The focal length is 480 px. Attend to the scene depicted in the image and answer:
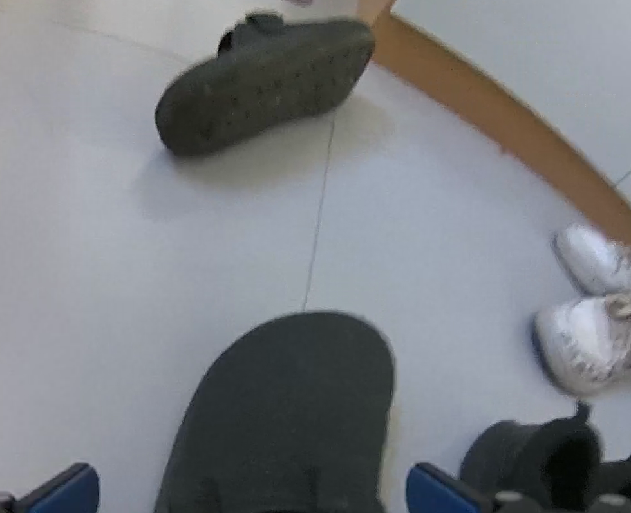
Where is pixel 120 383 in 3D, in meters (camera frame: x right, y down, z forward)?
(-0.116, 0.074, 0.261)

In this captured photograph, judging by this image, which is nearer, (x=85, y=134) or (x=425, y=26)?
(x=85, y=134)

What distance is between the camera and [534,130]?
725mm

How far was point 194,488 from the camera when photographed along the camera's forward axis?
0.620 feet

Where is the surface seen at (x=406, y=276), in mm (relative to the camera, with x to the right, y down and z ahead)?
(86, 17, 446)

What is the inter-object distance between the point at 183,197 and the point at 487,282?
0.341 m

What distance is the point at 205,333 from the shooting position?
12.19 inches

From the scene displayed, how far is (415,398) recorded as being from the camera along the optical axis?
0.370 metres

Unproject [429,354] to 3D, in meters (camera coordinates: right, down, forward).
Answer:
(0.101, 0.083, 0.405)

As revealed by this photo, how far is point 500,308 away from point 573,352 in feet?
0.317

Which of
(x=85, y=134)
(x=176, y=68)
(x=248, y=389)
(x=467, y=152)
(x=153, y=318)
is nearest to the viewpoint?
(x=248, y=389)

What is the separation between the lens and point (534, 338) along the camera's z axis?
0.508m

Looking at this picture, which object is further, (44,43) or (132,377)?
(44,43)

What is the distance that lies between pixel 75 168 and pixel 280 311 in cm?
19.5

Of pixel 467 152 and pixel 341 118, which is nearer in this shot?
pixel 341 118

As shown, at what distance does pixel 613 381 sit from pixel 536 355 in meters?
0.215

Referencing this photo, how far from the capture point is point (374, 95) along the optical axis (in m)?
0.629

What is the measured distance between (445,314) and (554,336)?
0.440 ft

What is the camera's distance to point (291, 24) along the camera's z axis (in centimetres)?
40.4

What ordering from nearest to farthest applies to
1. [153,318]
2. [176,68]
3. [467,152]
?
[153,318] → [176,68] → [467,152]

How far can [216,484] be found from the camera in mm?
189

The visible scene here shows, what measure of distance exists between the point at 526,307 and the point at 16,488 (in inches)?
21.15

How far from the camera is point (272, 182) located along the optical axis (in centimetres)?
42.5
